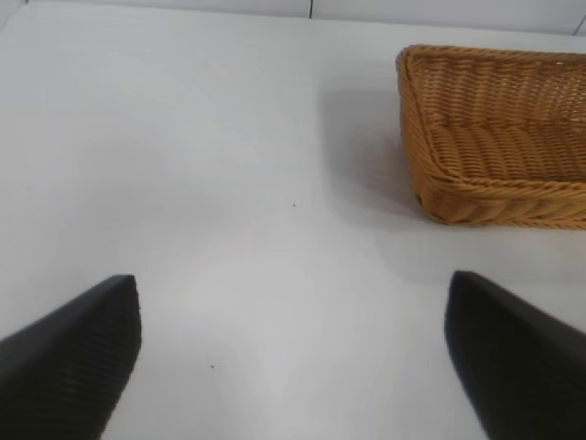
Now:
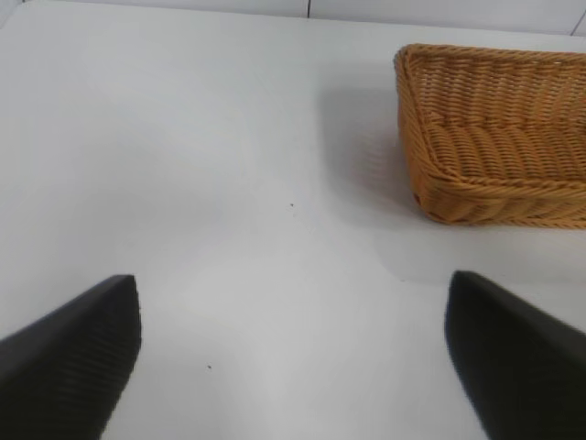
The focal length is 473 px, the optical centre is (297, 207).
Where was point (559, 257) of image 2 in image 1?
[561, 258]
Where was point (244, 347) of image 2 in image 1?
[246, 347]
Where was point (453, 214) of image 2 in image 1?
[455, 215]
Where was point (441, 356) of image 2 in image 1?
[443, 356]
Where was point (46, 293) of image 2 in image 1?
[48, 293]
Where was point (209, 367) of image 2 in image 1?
[211, 367]
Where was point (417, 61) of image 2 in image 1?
[419, 62]
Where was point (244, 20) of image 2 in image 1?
[246, 20]
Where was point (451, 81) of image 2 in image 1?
[454, 81]
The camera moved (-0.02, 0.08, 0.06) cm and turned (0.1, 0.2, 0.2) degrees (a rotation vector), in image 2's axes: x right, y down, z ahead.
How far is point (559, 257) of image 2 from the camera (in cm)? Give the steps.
Same point in image 1: (561, 258)
Lens distortion: small
With the camera's turn undone = (561, 258) rotated by (-0.1, -0.2, -0.2) degrees = (559, 258)
Shift in y = 258 - 257 = 1 px, too small to triangulate
Estimated depth ≈ 44.5 cm
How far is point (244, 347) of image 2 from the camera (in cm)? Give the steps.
Same point in image 1: (246, 347)
Lens distortion: small
With the camera's turn undone = (246, 347) rotated by (-0.1, -0.2, -0.2) degrees = (245, 348)
Shift in x = 245 - 244 = 1 px, too small to triangulate
Estimated depth ≈ 37.0 cm
